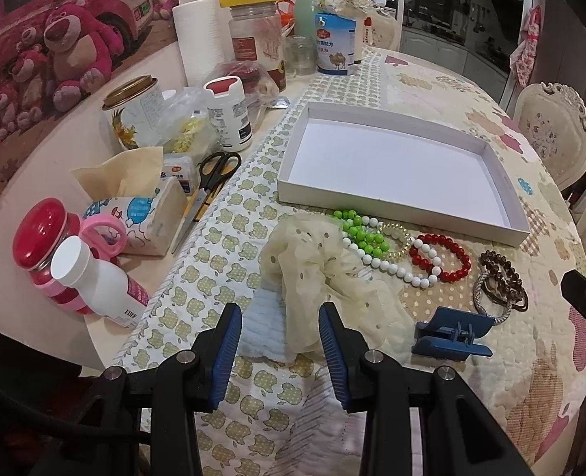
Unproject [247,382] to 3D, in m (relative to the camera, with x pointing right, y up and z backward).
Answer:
(-0.036, -0.118, -0.177)

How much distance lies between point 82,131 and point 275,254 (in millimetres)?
305

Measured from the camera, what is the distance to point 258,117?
0.395m

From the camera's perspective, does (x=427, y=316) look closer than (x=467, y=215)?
Yes

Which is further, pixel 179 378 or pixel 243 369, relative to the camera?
pixel 243 369

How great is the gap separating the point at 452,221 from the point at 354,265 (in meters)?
0.135

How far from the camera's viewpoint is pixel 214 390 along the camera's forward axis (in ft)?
0.214

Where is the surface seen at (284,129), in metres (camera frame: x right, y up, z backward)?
(-0.012, 0.177, -0.378)

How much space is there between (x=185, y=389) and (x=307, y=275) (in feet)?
0.353

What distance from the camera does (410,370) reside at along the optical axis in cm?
7.3

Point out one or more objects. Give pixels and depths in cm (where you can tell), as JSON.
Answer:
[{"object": "pale blue knitted cloth", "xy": [262, 330], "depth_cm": 17.3}, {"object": "cream polka-dot fabric scrunchie", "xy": [321, 273]}]

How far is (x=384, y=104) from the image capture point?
0.439m

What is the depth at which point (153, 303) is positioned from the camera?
21.3 cm

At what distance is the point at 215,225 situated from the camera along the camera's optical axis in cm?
26.8

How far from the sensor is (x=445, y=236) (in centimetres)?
25.4

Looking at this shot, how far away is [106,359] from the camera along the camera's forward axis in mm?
185

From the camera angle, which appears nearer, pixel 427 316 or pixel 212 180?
pixel 427 316

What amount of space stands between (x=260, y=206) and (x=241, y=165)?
81mm
